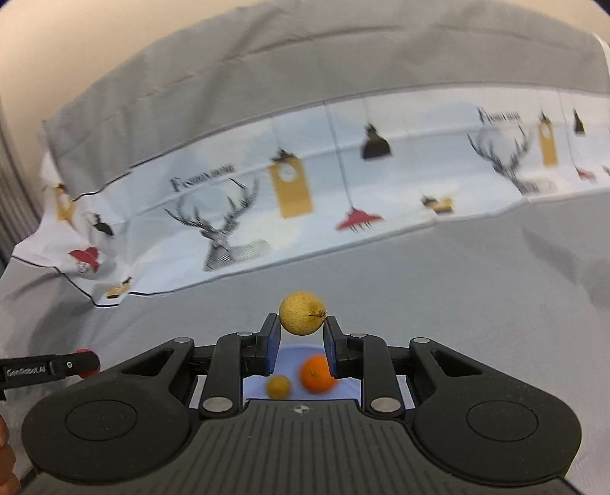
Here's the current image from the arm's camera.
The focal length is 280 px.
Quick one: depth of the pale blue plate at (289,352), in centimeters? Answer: 28.7 centimeters.
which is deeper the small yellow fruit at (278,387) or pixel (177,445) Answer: The small yellow fruit at (278,387).
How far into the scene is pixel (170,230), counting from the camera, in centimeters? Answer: 54.5 centimeters.
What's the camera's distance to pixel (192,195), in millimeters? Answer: 520 millimeters.
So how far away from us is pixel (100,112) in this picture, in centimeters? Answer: 43.5 centimeters.
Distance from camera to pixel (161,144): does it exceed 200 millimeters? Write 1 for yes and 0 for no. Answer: 1
